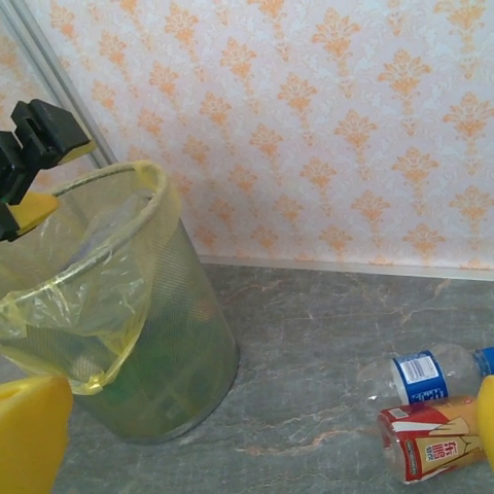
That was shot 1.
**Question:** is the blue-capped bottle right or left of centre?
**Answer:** right

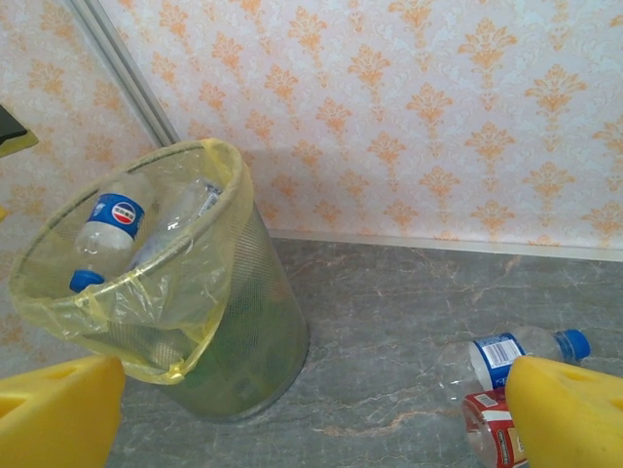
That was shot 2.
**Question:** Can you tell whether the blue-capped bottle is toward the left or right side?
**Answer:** left

